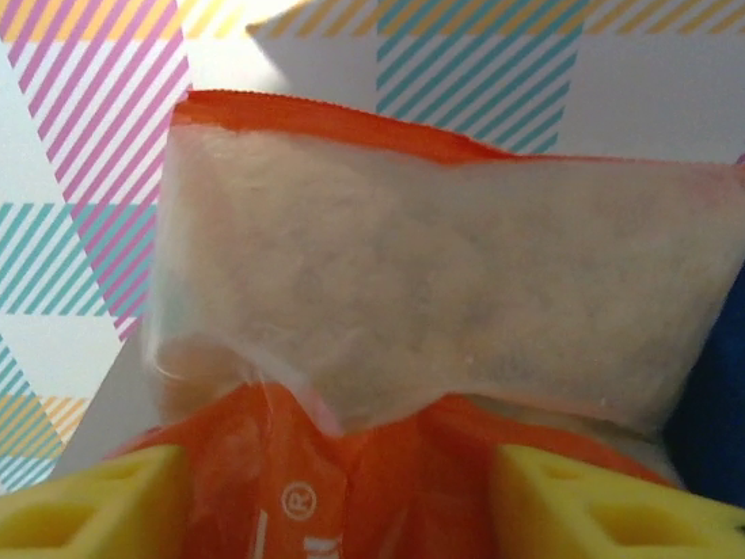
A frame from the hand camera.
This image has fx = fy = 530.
To be in line with the orange bag seen at x=452, y=274, the fingertips should slide 27 millimetres to the right.
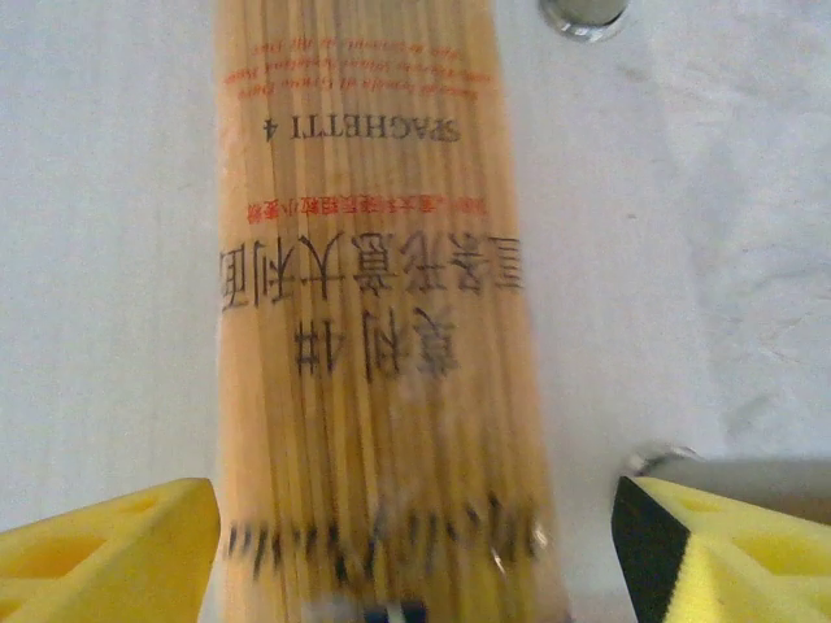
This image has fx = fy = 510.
To be in line with the spaghetti pack seen at x=377, y=299, the fingertips should slide 9 millimetres to the left.
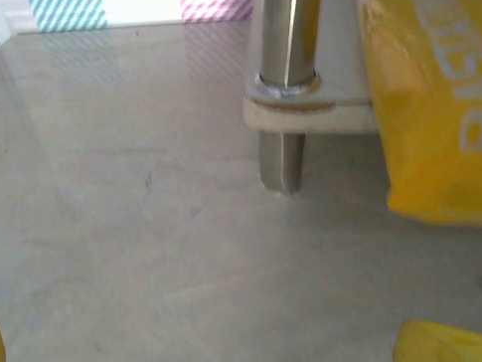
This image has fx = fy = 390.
To be in line with the metal shelf leg seen at x=285, y=26, the fingertips should slide 37 millimetres to the right.
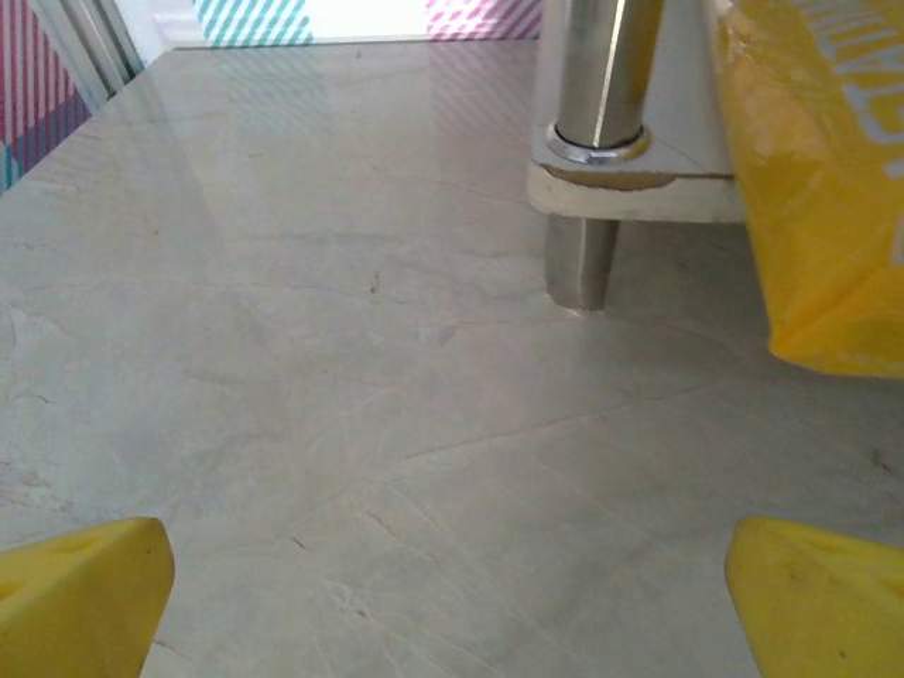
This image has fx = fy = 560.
To be in line with the shelf leg seen at x=593, y=143, the fingertips should slide 43 millimetres to the right.
